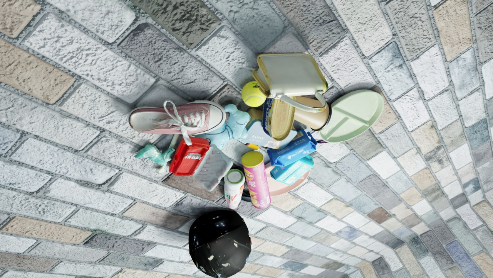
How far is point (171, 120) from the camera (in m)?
0.815
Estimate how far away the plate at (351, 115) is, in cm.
114.7
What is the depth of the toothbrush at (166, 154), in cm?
99.6
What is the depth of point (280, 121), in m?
0.913
